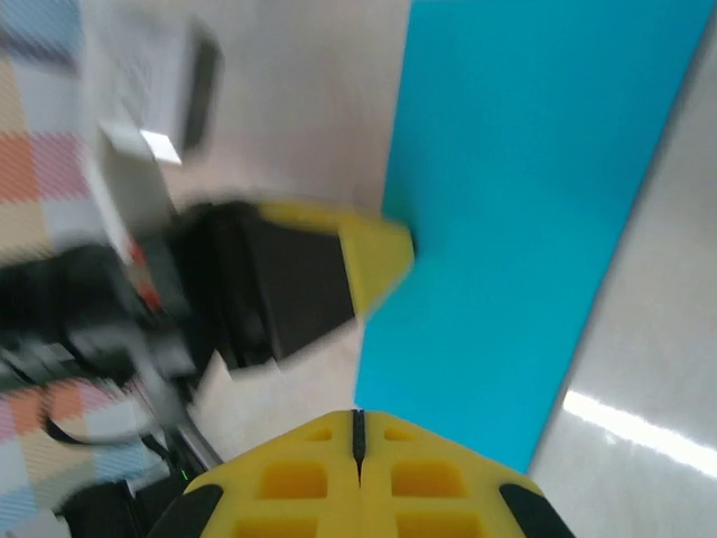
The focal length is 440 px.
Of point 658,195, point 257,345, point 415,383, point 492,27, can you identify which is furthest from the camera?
point 415,383

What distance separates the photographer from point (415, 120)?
0.560 feet

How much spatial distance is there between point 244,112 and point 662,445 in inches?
10.18

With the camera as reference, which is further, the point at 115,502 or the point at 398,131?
the point at 115,502

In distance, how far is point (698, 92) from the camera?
0.341ft

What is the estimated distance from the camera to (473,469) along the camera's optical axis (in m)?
0.066

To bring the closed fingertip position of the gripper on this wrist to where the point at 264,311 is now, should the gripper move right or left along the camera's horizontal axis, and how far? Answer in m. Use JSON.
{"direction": "left", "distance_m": 0.033}

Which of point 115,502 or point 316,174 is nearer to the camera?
point 316,174

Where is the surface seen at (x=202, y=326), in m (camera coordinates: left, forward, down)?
(0.052, 0.150, 0.019)

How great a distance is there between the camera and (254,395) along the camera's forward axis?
0.346 metres

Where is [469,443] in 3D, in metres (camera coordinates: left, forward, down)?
(-0.049, 0.182, 0.072)

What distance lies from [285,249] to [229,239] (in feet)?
0.067

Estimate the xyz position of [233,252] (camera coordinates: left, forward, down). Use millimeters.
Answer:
(42, 155, -6)

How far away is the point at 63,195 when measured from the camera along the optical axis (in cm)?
62.3

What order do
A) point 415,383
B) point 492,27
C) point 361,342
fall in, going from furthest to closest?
point 361,342
point 415,383
point 492,27

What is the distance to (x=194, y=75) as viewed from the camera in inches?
5.70

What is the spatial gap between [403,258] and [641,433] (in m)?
0.097

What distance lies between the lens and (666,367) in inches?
4.75

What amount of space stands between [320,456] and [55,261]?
5.75 inches

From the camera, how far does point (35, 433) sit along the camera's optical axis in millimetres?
669

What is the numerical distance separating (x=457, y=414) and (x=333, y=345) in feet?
0.279

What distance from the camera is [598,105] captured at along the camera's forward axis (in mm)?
121

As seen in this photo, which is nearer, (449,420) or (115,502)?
(449,420)

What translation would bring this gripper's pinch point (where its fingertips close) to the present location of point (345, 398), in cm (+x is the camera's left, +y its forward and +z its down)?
(0.6, 15.4, 3.7)

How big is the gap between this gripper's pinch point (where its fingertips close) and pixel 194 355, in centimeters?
7.2

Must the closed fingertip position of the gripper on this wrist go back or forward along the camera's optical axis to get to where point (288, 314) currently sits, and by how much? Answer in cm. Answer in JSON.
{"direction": "forward", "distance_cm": 6.7}

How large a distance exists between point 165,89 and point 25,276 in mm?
89
